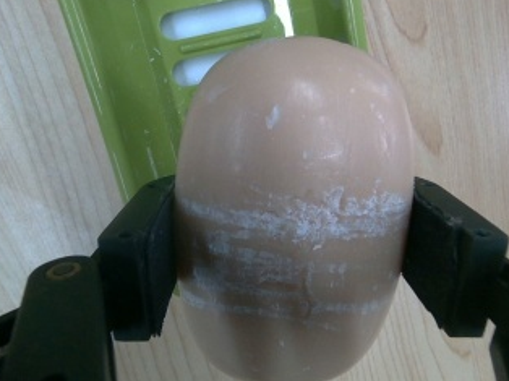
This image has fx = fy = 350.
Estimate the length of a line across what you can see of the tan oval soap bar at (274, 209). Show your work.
Real size ≈ 4.7 cm
Opposite edges: (175, 209), (409, 209)
Apparent size = 409 - 175 = 234 px
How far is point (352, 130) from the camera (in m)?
0.06
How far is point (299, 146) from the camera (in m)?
0.06
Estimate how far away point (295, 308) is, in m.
0.07
